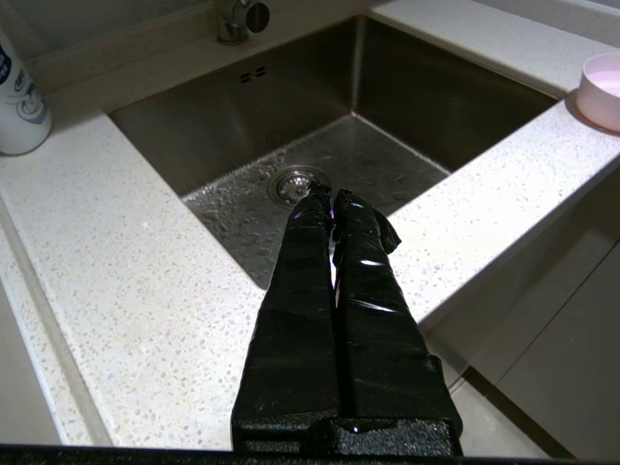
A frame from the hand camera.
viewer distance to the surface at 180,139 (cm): 66.2
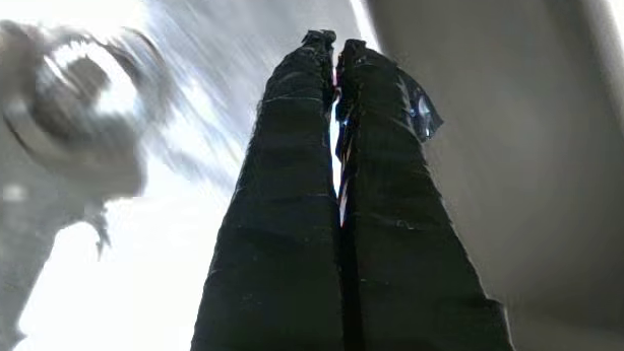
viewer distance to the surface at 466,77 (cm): 45.8
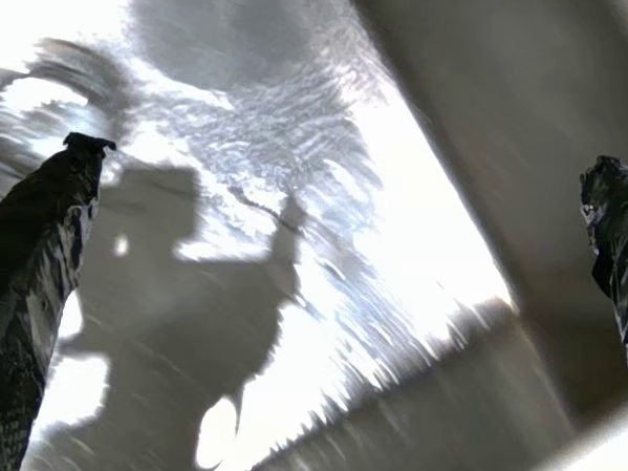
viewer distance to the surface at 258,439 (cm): 44.9
